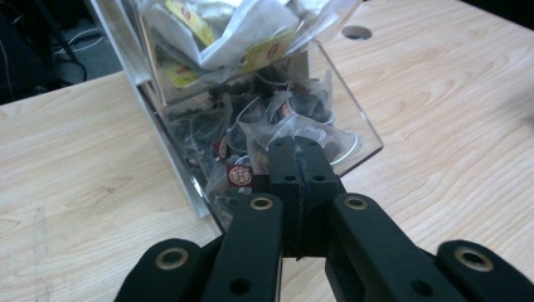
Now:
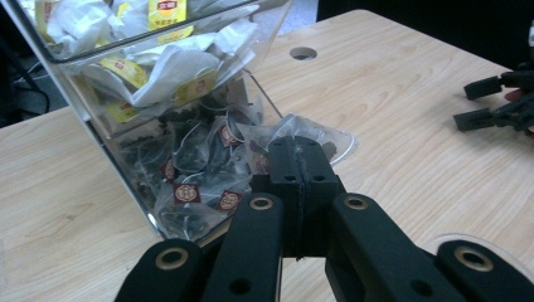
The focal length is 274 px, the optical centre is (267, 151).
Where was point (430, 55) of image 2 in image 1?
[505, 41]
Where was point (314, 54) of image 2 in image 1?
[368, 34]
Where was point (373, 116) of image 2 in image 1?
[438, 106]
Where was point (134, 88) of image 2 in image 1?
[202, 45]
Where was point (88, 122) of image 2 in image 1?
[139, 87]
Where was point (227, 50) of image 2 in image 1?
[311, 7]
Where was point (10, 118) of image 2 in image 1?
[51, 88]
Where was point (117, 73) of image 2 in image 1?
[185, 23]
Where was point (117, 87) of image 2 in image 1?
[184, 42]
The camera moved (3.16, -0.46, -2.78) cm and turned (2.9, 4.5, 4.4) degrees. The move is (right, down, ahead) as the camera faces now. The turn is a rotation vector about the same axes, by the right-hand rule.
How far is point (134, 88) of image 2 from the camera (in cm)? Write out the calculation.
Same point in image 1: (202, 45)
Lens distortion: small
With the camera's turn undone = (202, 45) rotated by (-2.9, -4.5, -4.4) degrees = (173, 65)
Parallax in x = 173 - 134 = 39 px
Pixels from centre = 173 - 267 = -94 px
Depth = (focal length × move right - pixels from centre × move ahead) / parallax = (274 × 3.16 - (-94) × (-2.78)) / 39 = (865.84 - 261.32) / 39 = 604.52 / 39 = 15.5 cm
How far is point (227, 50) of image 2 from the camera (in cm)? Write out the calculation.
Same point in image 1: (311, 7)
Lens distortion: small
With the camera's turn undone = (311, 7) rotated by (-2.9, -4.5, -4.4) degrees = (278, 23)
Parallax in x = 278 - 227 = 51 px
Pixels from centre = 278 - 267 = 11 px
Depth = (focal length × move right - pixels from centre × move ahead) / parallax = (274 × 3.16 - 11 × (-2.78)) / 51 = (865.84 - (-30.58)) / 51 = 896.42 / 51 = 17.6 cm
